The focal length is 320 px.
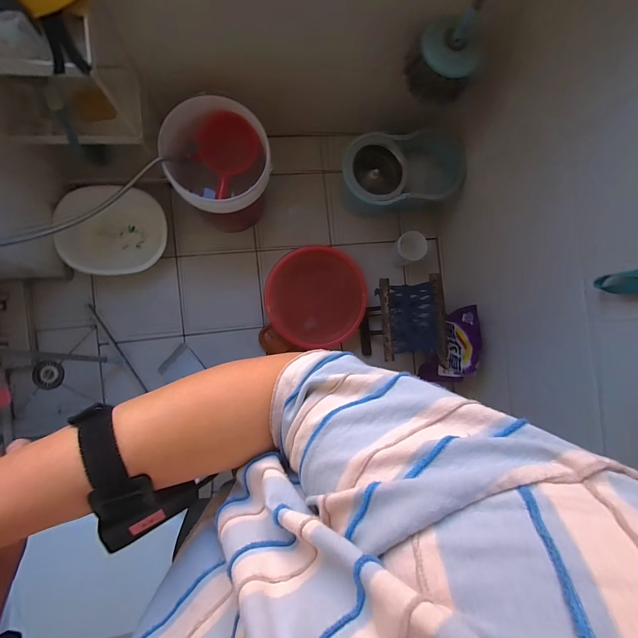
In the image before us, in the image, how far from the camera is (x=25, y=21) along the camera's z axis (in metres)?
0.607

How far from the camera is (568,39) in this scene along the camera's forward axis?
31.80 inches

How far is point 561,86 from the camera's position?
855 millimetres

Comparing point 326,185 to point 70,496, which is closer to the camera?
point 70,496

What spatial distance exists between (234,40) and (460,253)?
1.040 meters

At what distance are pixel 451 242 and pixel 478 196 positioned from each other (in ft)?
0.672

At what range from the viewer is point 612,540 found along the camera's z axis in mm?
103

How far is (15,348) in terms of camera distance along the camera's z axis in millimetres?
1148

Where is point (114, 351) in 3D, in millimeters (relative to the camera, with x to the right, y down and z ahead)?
(-759, 122, 1205)

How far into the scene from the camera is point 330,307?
4.033ft

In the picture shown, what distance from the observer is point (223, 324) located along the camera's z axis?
1.313 m

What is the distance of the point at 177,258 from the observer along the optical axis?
1.255m

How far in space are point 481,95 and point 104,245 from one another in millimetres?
1393

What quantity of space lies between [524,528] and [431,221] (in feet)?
4.586

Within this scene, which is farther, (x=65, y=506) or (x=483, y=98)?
(x=483, y=98)

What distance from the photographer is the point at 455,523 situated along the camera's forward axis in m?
0.126

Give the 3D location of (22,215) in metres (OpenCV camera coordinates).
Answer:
(-0.899, -0.313, 0.983)

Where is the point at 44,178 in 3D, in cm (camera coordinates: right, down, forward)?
(-86.4, -44.3, 102.2)

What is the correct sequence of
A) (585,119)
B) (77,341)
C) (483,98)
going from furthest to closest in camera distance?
(77,341) → (483,98) → (585,119)

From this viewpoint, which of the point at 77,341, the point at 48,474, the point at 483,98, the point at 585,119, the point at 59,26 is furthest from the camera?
the point at 77,341

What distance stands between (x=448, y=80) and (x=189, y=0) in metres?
0.712

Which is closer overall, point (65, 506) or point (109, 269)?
point (65, 506)

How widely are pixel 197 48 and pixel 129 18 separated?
17.6cm
